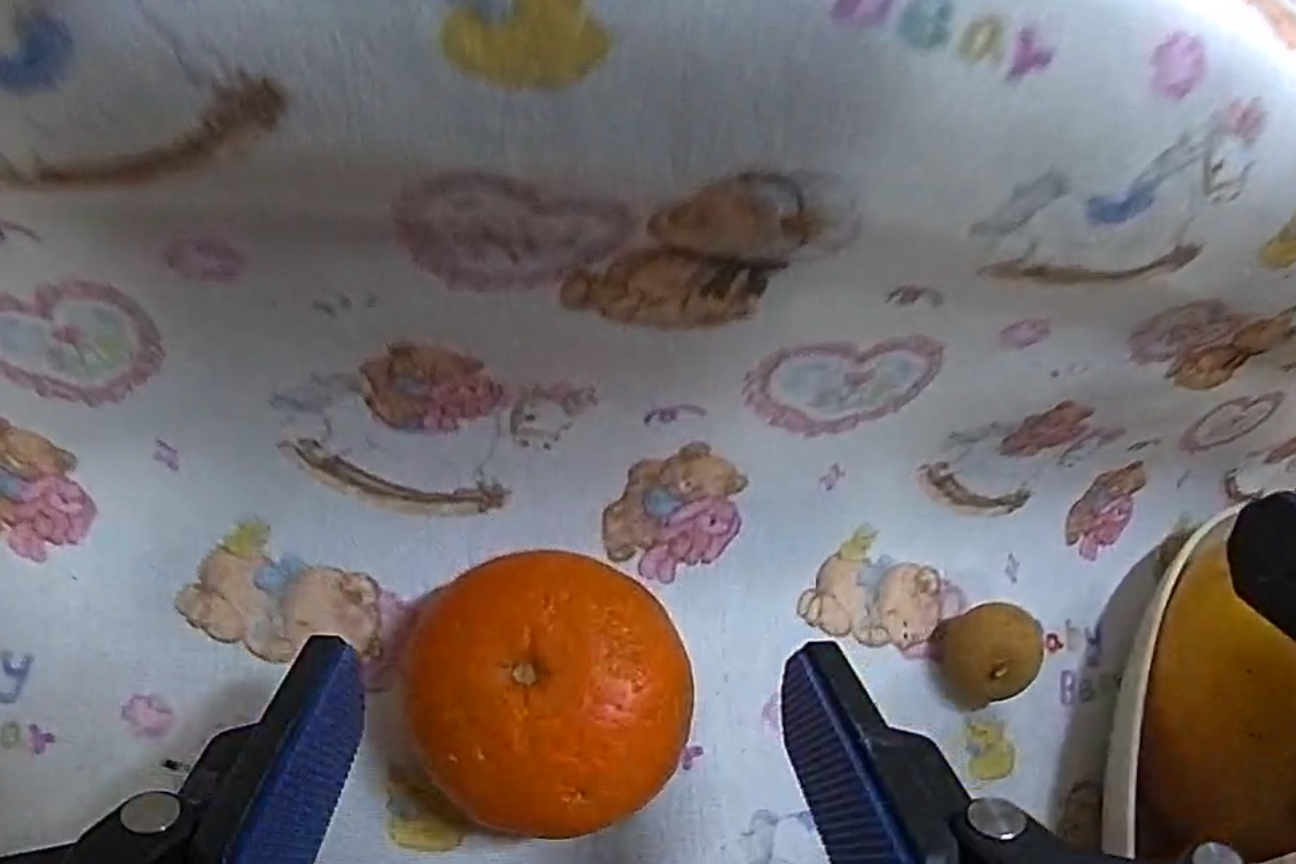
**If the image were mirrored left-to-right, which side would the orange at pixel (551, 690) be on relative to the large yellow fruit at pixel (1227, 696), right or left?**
Right

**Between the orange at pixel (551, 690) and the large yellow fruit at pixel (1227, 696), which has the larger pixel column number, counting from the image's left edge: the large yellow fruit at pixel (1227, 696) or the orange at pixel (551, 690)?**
The large yellow fruit

